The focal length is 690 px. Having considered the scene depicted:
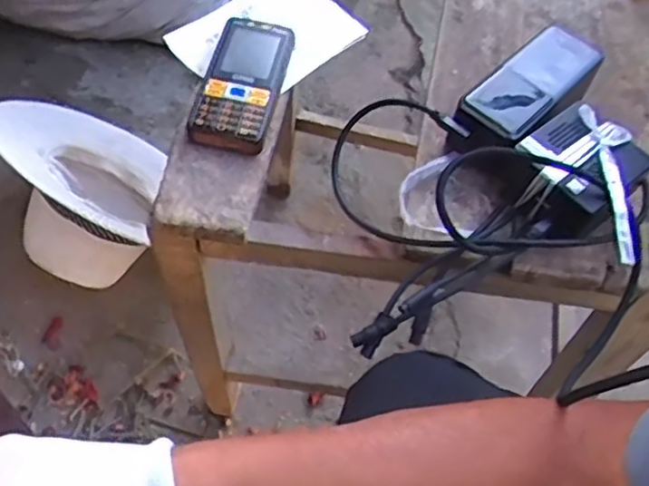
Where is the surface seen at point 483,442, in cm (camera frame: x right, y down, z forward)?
(8.0, 10.0, 34.7)

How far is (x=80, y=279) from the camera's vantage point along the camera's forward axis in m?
0.869

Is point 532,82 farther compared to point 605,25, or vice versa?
point 605,25

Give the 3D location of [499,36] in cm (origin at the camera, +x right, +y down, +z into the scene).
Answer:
(14.5, -17.1, 57.4)

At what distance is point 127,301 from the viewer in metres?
0.877

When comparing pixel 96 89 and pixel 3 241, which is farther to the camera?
pixel 96 89

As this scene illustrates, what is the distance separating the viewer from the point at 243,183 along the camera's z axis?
0.499 m

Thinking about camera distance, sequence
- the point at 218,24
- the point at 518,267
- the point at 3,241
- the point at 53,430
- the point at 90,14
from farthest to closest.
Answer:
the point at 90,14 → the point at 3,241 → the point at 53,430 → the point at 218,24 → the point at 518,267

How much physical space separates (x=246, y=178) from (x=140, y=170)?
0.521m

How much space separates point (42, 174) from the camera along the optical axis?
30.22 inches

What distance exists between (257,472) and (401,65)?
3.067 ft

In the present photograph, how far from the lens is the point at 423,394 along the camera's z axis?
0.450 meters

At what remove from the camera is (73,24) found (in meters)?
1.096

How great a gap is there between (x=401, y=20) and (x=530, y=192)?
776 mm

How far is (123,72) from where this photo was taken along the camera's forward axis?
113.3cm

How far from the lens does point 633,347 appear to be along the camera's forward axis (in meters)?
0.554

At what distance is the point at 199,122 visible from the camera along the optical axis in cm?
49.8

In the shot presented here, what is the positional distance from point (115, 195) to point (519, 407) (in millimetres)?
739

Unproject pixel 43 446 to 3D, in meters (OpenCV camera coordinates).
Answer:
(-0.125, 0.091, 0.309)

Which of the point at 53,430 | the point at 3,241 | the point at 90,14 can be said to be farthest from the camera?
the point at 90,14

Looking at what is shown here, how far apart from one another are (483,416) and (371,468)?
0.070m

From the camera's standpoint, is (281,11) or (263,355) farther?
(263,355)

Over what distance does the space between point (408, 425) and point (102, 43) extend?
0.977 meters
